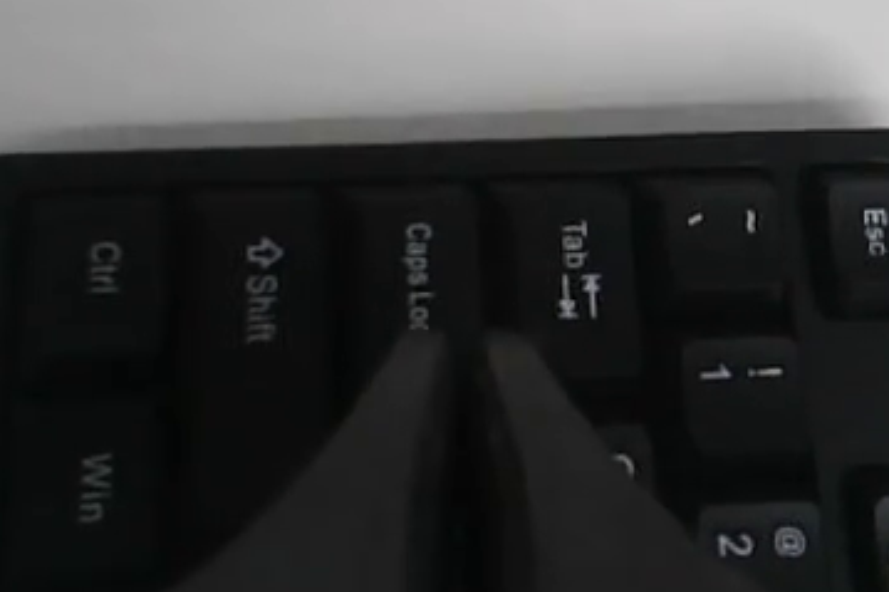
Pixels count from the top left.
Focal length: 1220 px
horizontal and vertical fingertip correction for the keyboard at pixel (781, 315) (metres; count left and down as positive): (-0.040, -0.001)
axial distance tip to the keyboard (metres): 0.031
